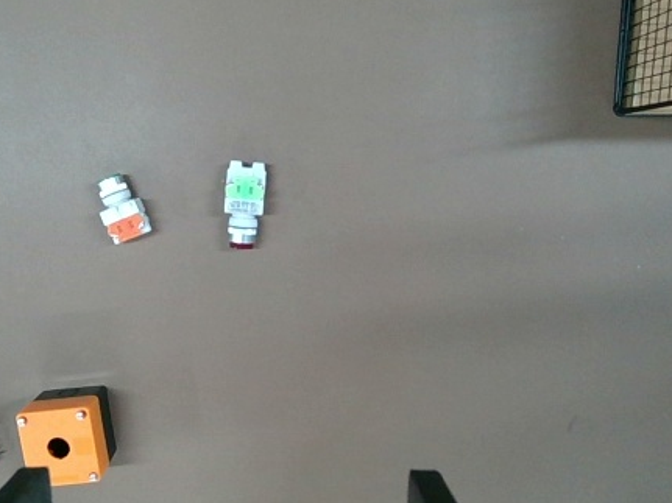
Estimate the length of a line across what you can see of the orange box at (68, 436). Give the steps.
Real size ≈ 8.9 cm
Edges: (20, 444), (113, 429)
Apparent size = √((113 - 20)² + (444 - 429)²) = 94 px
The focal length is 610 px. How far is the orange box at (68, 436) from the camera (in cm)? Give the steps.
Distance from the camera = focal length · real size / apparent size = 610 · 8.9 / 94 = 57.8 cm
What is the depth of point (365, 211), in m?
0.601
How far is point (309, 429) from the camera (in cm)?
63.8
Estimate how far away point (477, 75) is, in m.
0.579
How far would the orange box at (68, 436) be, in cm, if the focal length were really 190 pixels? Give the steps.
Distance from the camera = focal length · real size / apparent size = 190 · 8.9 / 94 = 18.0 cm
